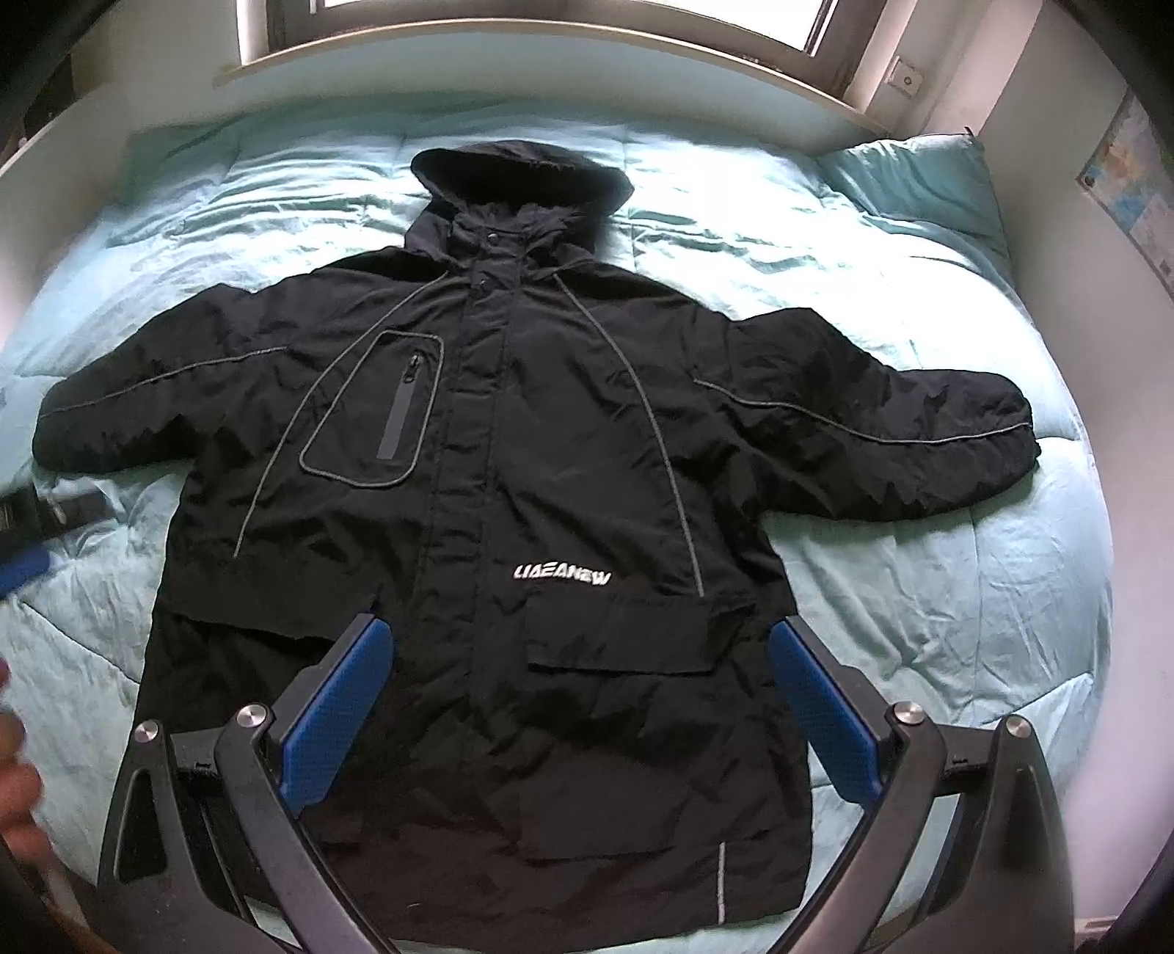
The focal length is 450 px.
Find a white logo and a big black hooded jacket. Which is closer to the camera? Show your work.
White logo: pixel (560, 572), depth ≈ 32.6 cm
Big black hooded jacket: pixel (513, 470), depth ≈ 36.3 cm
Compare the depths: 32.6 < 36.3
Closer to the camera: white logo
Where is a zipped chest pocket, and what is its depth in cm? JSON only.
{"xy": [378, 410], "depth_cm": 36.6}
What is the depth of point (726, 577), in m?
0.340
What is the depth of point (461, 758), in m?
0.250
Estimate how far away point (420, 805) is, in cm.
23.0
